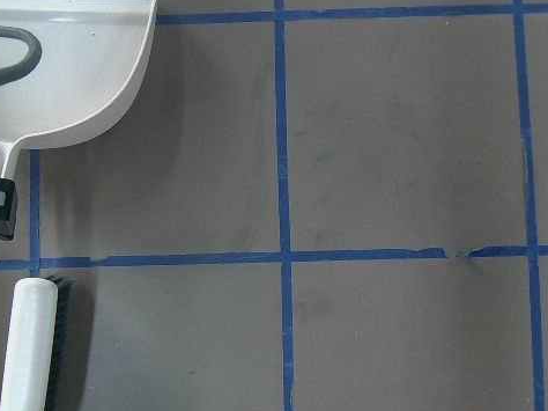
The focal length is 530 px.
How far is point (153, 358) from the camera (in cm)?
51.4
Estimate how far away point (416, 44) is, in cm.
52.5
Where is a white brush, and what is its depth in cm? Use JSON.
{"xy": [36, 295], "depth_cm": 46.7}
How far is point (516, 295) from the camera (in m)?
0.511
